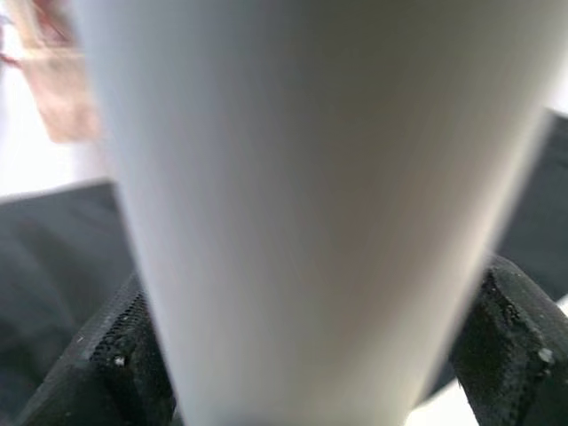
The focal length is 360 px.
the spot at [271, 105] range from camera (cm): 4.0
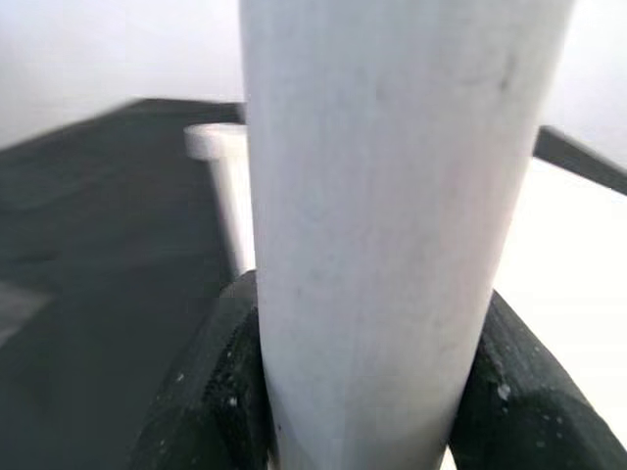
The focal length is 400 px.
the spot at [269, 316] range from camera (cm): 5.9
